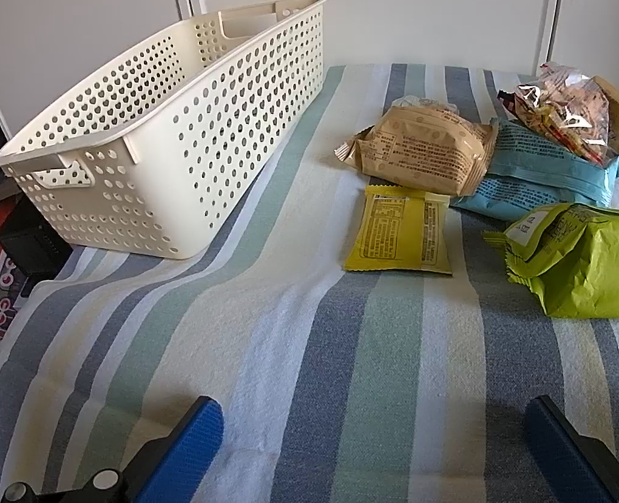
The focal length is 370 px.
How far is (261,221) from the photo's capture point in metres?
0.229

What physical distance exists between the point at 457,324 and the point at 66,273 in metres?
0.273

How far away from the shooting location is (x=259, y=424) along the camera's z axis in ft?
0.352

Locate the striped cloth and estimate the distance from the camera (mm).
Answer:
[374,359], 114 mm

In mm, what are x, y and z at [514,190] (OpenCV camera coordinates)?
(121, -40, 199)

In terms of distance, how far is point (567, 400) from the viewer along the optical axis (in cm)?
9.0

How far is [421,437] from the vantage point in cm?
9.4

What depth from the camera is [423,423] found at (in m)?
0.097

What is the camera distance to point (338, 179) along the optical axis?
0.803 ft

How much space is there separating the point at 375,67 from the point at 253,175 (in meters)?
0.232

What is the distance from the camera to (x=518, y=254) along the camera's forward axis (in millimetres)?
143

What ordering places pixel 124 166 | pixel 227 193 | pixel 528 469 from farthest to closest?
1. pixel 227 193
2. pixel 124 166
3. pixel 528 469

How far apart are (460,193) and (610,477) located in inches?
7.09

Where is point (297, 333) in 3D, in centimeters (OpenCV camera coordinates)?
(-0.4, 2.8, 12.8)

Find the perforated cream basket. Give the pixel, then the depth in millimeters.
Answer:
(162, 141), 168 millimeters

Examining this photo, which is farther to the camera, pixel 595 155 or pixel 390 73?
pixel 390 73

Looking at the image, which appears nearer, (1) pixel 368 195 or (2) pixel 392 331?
(2) pixel 392 331

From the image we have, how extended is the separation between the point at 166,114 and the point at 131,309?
9.2 centimetres

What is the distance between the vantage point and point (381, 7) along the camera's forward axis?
359 mm
